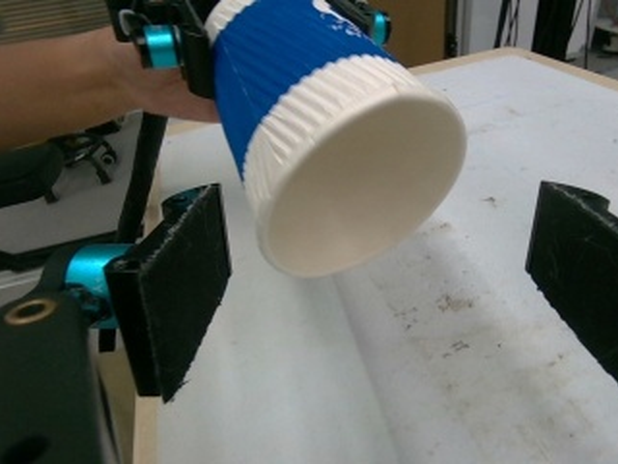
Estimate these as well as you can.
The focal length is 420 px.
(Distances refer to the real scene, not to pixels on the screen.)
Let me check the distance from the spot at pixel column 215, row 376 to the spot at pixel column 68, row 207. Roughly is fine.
Approximately 1.8 metres
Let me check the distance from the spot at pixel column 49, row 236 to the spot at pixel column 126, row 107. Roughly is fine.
Approximately 1.6 metres
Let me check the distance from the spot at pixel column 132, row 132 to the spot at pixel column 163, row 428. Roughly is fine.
Approximately 2.4 metres
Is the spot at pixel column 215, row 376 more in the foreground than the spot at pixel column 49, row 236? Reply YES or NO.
YES
